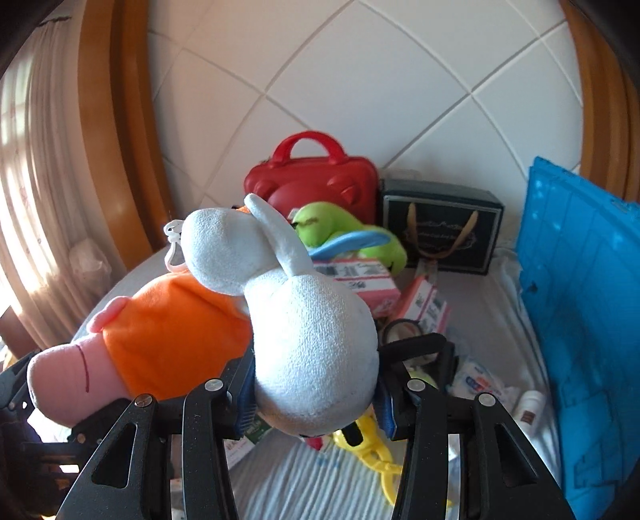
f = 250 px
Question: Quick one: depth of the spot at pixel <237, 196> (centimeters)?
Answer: 80.3

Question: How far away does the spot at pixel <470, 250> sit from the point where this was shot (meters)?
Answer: 0.465

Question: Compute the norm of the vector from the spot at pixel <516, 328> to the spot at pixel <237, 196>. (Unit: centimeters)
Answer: 87.4

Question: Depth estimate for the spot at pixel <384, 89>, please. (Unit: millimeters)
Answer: 508

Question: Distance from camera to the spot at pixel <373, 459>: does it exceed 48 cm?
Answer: No.

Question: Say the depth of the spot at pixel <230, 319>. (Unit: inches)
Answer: 5.4

